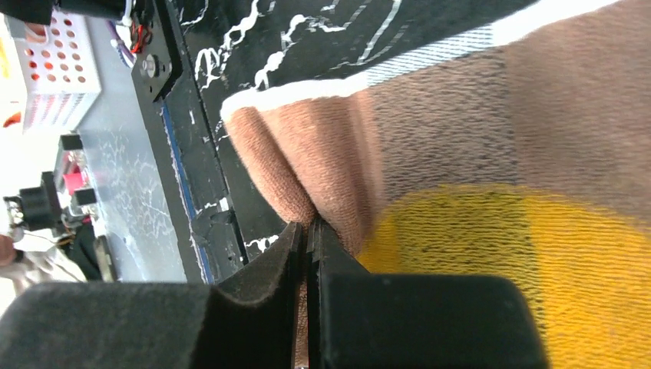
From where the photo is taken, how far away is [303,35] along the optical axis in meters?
0.167

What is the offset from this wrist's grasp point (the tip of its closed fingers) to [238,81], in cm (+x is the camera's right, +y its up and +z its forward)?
(-4.8, 8.5, 6.4)

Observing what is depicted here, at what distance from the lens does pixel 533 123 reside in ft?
0.312

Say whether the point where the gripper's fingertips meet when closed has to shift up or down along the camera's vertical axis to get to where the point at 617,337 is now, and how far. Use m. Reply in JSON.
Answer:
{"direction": "down", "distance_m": 0.022}

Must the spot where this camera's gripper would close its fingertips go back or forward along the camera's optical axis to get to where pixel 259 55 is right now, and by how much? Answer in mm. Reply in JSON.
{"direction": "forward", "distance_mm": 44}

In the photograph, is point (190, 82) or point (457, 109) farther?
point (190, 82)

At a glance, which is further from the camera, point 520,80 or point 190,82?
point 190,82

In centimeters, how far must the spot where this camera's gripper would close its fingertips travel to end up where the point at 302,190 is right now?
1.9

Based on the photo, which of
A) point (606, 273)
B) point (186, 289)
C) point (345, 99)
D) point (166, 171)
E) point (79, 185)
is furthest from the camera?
point (79, 185)

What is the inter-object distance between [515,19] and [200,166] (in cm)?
24.4

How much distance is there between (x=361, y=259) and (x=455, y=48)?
0.085m

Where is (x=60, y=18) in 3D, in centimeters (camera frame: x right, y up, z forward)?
(-34.2, 21.8, 42.4)

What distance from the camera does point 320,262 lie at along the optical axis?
93mm

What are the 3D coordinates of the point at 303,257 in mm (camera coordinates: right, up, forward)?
(-8, -25, 118)

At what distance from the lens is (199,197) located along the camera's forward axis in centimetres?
29.0

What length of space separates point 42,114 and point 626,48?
2.129 feet

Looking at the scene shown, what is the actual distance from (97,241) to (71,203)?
13.3 centimetres

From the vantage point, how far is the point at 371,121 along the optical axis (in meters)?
0.128

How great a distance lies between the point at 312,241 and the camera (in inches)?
4.89

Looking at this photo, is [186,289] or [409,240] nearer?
[186,289]

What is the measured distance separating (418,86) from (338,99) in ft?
0.103

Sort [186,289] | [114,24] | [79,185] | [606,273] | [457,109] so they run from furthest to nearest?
[79,185] > [114,24] > [457,109] > [606,273] > [186,289]

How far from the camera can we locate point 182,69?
0.274 metres

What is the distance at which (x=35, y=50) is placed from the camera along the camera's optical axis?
40.5 cm

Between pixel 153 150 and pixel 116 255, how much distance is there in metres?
0.340

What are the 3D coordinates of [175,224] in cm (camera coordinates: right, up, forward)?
(-15.2, -3.7, 33.4)

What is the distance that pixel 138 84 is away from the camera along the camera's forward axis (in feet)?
1.124
